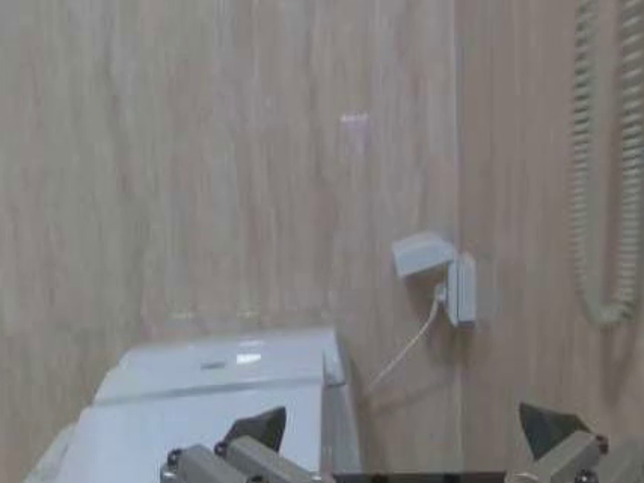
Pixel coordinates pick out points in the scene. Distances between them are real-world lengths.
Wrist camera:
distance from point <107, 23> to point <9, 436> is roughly seventy centimetres
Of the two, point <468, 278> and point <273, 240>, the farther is point <273, 240>.
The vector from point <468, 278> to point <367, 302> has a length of twenty-five centimetres.
